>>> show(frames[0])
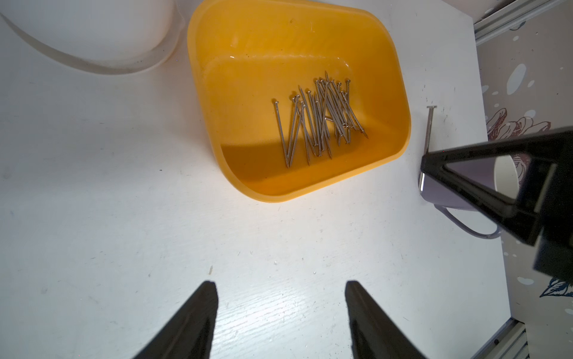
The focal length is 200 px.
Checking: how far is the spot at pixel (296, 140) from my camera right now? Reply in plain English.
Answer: The camera is separated from the spot at pixel (296, 140) by 24.7 centimeters.
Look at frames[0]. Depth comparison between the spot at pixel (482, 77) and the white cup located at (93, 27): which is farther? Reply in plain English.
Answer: Between the spot at pixel (482, 77) and the white cup located at (93, 27), the one lying at greater depth is the spot at pixel (482, 77).
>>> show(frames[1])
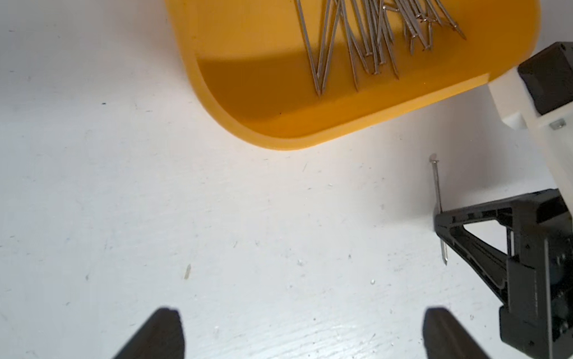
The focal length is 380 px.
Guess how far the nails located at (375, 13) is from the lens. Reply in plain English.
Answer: The nails located at (375, 13) have a depth from the camera of 26.4 centimeters.
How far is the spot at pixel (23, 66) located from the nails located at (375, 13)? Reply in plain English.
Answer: The real-world distance between the spot at pixel (23, 66) and the nails located at (375, 13) is approximately 22.3 centimeters.
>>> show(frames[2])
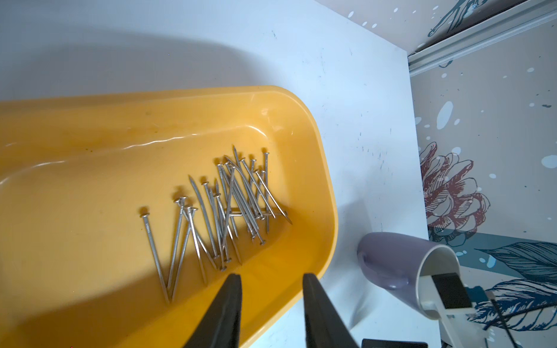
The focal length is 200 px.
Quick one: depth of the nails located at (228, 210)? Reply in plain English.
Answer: Seen from the camera, the nails located at (228, 210) lie at a depth of 19.6 centimeters.
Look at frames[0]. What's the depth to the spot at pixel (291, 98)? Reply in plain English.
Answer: The spot at pixel (291, 98) has a depth from the camera of 25.2 centimeters.
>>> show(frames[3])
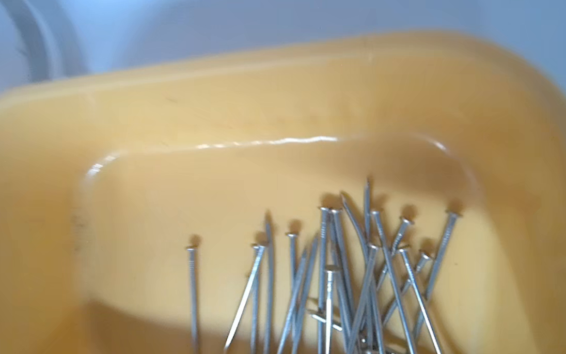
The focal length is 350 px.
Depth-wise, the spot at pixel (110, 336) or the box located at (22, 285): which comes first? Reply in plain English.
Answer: Out of the spot at pixel (110, 336) and the box located at (22, 285), closest to the camera is the box located at (22, 285).
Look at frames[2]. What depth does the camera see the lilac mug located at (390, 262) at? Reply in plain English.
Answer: The lilac mug located at (390, 262) lies at roughly 26.9 centimeters from the camera.
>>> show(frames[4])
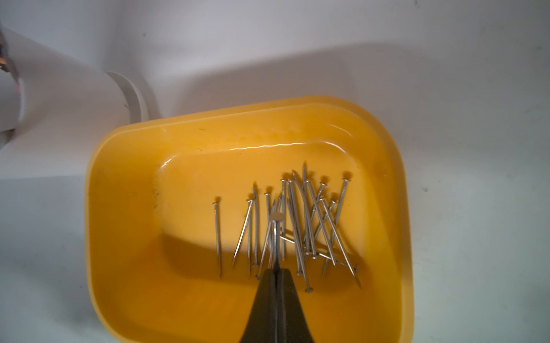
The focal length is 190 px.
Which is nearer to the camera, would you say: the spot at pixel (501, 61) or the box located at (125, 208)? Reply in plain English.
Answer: Of the spot at pixel (501, 61) and the box located at (125, 208), the lower depth value goes to the spot at pixel (501, 61).
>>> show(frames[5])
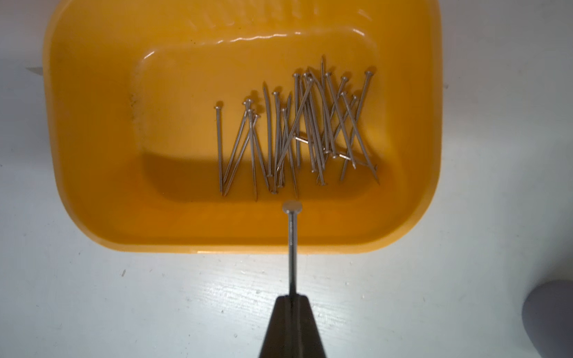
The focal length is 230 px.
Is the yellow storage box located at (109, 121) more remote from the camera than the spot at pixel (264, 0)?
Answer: Yes
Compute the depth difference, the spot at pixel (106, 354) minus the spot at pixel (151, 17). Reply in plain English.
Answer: With the spot at pixel (151, 17) set to zero depth, the spot at pixel (106, 354) sits at 7.7 centimeters.
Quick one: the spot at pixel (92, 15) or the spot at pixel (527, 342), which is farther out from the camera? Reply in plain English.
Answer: Of the two, the spot at pixel (527, 342) and the spot at pixel (92, 15), the farther is the spot at pixel (527, 342).
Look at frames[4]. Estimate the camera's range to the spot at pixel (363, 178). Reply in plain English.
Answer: In camera coordinates, the spot at pixel (363, 178) has a depth of 16.2 centimeters.
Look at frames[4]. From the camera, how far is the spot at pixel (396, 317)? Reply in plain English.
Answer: The camera is separated from the spot at pixel (396, 317) by 11.0 centimeters.
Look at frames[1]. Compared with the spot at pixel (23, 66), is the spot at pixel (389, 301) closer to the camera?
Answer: No
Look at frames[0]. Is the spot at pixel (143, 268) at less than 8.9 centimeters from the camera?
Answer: No
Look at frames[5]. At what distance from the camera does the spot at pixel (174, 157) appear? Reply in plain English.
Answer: The spot at pixel (174, 157) is at a depth of 21.5 centimeters.
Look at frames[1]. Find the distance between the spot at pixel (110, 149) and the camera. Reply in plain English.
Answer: The spot at pixel (110, 149) is at a depth of 21.8 centimeters.
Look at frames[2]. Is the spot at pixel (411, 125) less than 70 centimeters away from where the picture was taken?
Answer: Yes
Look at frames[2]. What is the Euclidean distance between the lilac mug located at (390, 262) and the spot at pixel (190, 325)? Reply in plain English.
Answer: The distance of the lilac mug located at (390, 262) from the spot at pixel (190, 325) is about 24.4 centimeters.
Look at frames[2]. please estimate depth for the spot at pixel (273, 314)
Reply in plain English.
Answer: The z-distance from the camera to the spot at pixel (273, 314) is 15.3 centimeters.
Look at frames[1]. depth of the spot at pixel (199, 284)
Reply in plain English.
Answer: The image puts the spot at pixel (199, 284) at a depth of 23.8 centimeters.
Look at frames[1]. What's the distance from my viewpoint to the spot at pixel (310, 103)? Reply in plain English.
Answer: Seen from the camera, the spot at pixel (310, 103) lies at a depth of 25.4 centimeters.
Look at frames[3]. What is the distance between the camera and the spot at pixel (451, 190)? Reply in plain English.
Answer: From where the picture was taken, the spot at pixel (451, 190) is about 15.3 centimeters away.
